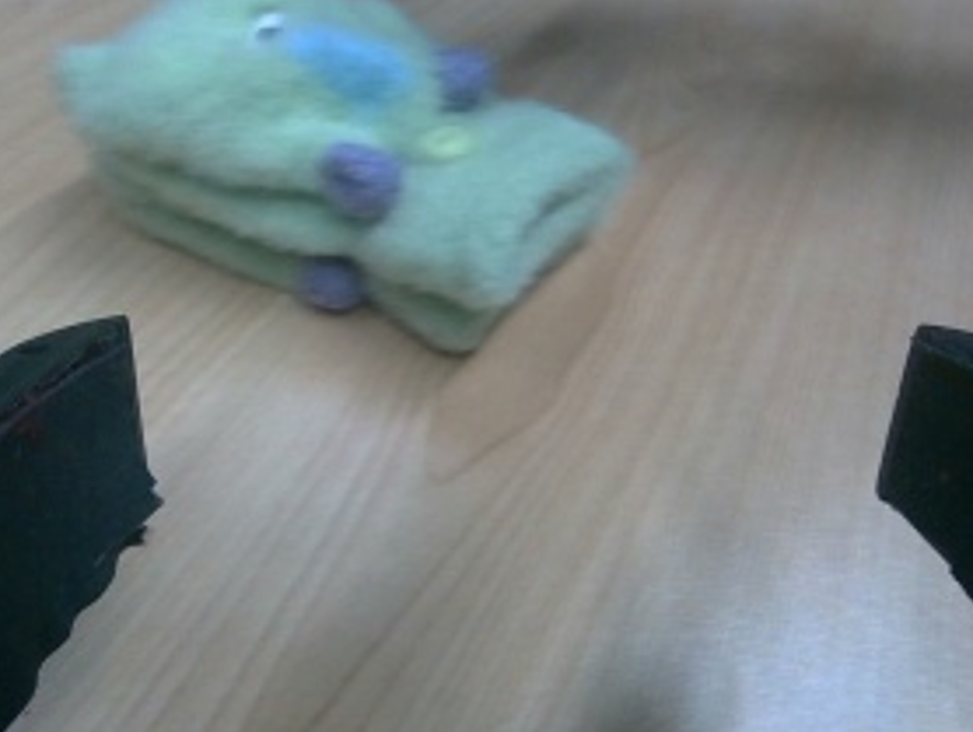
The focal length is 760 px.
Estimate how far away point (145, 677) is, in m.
0.116
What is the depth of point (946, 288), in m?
0.191
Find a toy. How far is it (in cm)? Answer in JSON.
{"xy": [309, 145], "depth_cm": 15.1}
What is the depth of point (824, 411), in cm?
16.1
